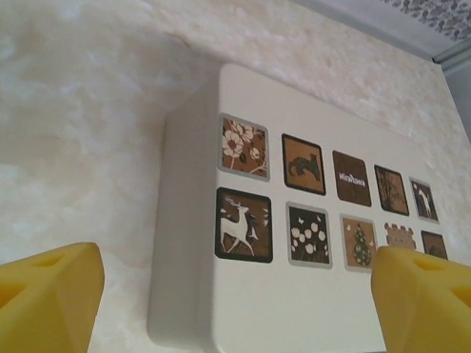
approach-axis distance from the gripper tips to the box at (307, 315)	7.7 centimetres
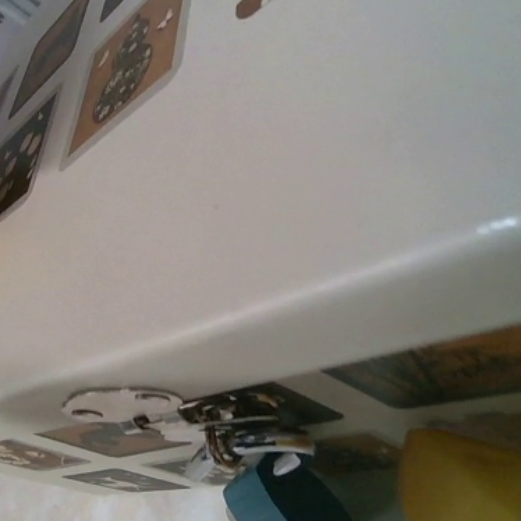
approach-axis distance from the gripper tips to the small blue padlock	0.6 centimetres
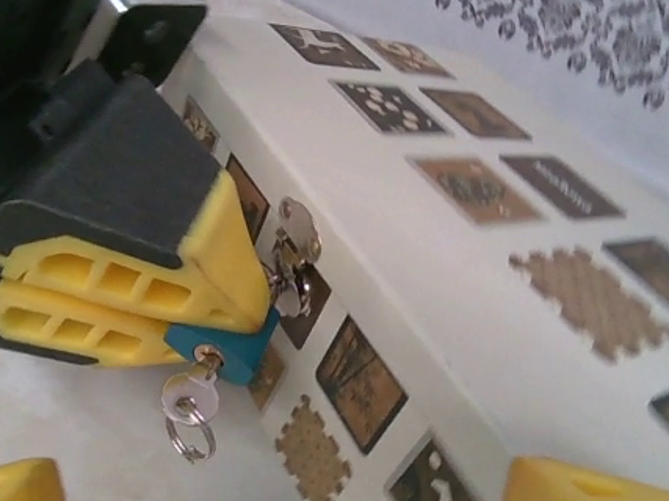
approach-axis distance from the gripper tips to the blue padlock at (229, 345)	6.1 centimetres
